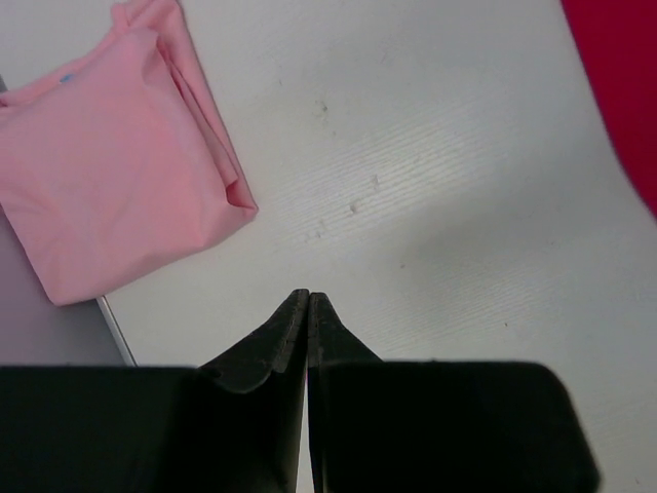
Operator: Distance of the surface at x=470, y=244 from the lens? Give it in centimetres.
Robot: 31.6 cm
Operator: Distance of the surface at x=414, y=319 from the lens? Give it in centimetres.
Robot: 33.7 cm
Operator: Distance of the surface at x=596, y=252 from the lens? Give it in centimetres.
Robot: 29.4 cm
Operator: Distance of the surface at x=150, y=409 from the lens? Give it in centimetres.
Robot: 3.2 cm
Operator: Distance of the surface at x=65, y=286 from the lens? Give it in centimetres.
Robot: 40.5 cm
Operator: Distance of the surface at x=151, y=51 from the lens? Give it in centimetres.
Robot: 33.7 cm
